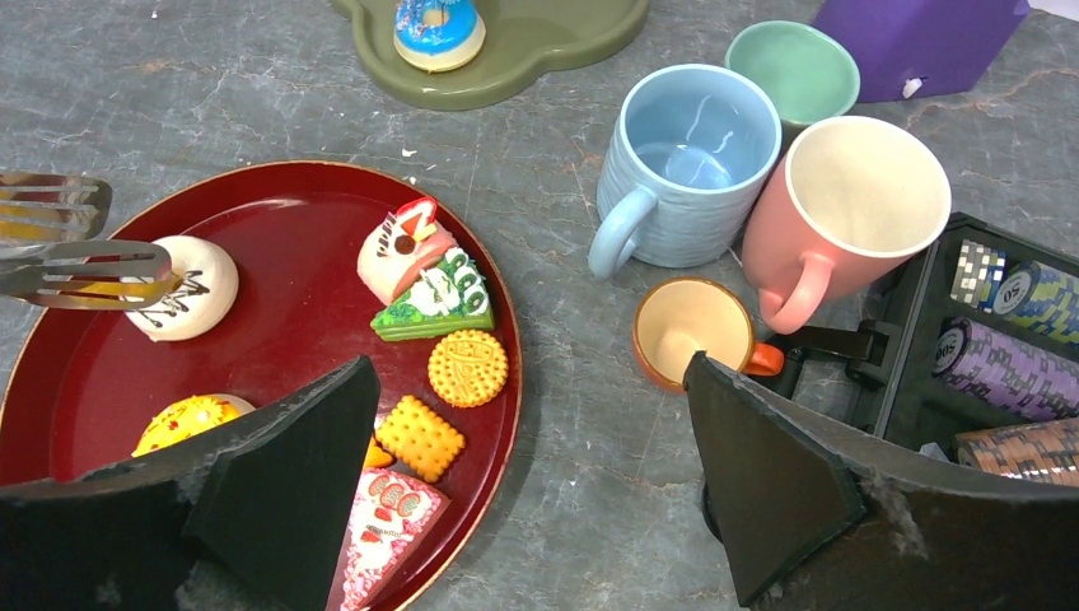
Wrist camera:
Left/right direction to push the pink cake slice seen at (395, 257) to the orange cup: right.
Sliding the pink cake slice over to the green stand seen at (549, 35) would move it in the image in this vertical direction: up.
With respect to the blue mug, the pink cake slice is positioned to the left in the frame.
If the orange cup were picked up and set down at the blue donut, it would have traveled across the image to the left.
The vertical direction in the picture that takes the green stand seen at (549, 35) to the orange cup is down.
